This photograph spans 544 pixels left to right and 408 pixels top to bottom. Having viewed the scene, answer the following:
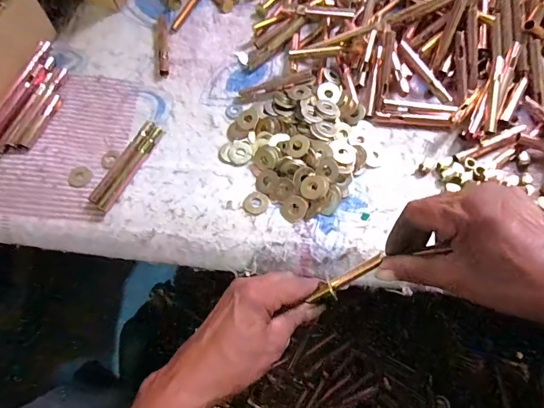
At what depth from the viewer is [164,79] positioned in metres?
0.47

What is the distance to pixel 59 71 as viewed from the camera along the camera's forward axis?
46.6 cm

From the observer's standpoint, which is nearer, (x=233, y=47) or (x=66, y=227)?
(x=66, y=227)

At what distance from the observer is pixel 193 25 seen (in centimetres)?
48.9

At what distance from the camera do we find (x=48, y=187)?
0.42 metres

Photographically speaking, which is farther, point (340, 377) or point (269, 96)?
point (340, 377)

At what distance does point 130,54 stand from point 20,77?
117mm

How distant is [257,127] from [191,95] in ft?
0.30

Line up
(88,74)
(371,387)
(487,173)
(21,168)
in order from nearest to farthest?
1. (487,173)
2. (21,168)
3. (88,74)
4. (371,387)

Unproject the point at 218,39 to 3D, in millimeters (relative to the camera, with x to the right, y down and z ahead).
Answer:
(-64, -198, 484)

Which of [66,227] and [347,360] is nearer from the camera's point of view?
[66,227]

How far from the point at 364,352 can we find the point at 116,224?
0.37 meters

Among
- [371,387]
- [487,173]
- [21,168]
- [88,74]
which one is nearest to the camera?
[487,173]

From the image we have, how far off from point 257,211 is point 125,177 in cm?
14.0

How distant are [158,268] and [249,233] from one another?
0.55 m

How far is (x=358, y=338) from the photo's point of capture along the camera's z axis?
1.839 ft

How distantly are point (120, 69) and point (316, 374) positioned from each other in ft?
1.53

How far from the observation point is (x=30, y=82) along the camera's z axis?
44.9cm

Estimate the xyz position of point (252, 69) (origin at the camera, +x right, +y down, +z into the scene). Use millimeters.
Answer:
(-23, -156, 465)

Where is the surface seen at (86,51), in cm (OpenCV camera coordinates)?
(-21.7, -18.0, 48.3)

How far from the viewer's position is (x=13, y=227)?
42.1 cm

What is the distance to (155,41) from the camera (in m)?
0.48

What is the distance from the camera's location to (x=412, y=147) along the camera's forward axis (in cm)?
42.0
